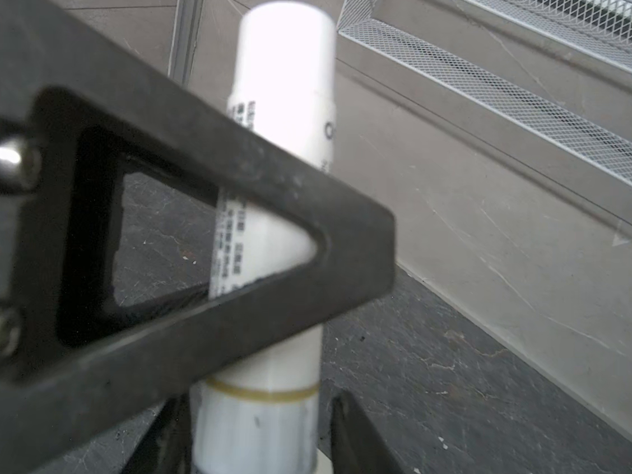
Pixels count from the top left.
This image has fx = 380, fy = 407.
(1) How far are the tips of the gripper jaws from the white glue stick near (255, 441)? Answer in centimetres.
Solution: 2.6
